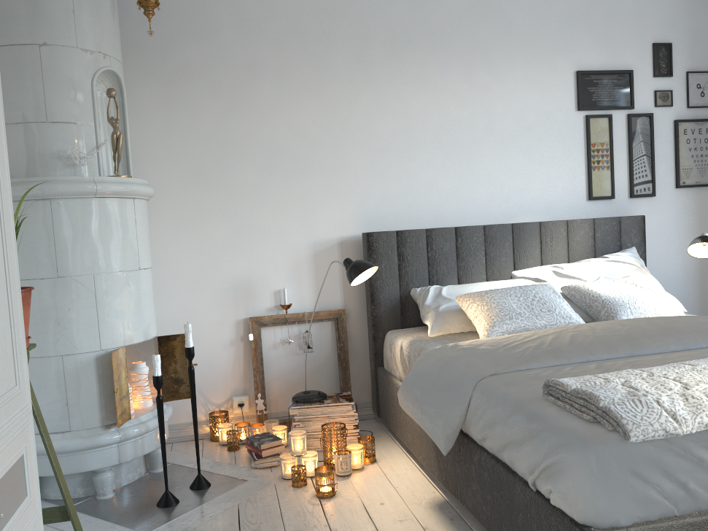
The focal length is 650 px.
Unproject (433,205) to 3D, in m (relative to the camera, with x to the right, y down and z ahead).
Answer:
(0.45, -0.34, 3.69)

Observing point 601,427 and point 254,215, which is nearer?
point 601,427

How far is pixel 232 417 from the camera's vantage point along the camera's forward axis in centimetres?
350

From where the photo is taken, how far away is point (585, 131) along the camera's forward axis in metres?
3.87

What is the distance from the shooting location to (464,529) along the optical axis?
2.25m

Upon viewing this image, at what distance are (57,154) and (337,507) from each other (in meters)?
1.79

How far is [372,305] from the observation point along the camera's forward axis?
3.48m

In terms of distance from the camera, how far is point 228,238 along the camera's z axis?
11.4 ft

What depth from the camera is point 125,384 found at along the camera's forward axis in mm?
2724

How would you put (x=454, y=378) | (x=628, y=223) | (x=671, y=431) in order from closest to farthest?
(x=671, y=431)
(x=454, y=378)
(x=628, y=223)

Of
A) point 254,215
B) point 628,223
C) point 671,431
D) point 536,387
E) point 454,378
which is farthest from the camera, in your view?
point 628,223

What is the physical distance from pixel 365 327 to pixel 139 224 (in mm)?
1392

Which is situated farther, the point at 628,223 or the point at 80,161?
the point at 628,223

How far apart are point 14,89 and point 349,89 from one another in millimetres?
1684

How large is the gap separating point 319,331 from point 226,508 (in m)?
1.25

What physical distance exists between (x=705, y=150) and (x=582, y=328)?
2.14m

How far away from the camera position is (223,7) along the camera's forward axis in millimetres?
3413

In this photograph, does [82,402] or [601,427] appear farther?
[82,402]

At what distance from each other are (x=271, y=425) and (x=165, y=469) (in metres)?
0.80

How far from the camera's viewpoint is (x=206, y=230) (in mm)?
3440

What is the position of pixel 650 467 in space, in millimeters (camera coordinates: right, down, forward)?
(708, 483, 1543)

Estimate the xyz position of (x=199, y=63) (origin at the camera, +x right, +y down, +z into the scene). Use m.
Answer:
(-0.81, -1.06, 3.40)

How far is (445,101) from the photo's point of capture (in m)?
3.69
